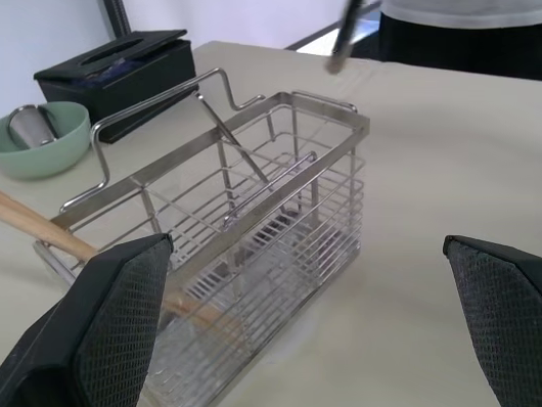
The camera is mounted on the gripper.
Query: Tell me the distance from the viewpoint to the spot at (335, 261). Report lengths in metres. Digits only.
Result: 0.335
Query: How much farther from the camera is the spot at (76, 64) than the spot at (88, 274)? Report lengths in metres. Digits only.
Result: 0.492
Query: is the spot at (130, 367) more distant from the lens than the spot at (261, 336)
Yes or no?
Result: No
